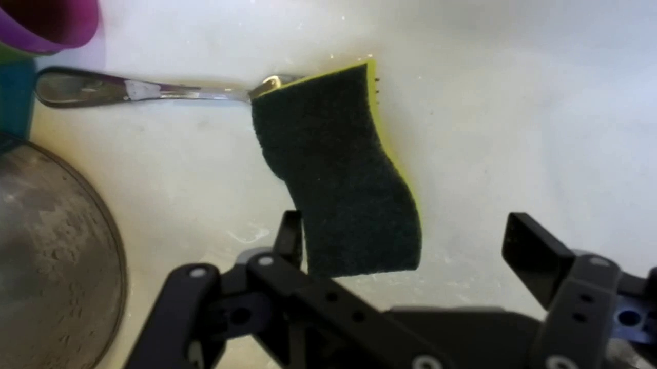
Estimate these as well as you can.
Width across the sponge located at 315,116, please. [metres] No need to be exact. 0.06
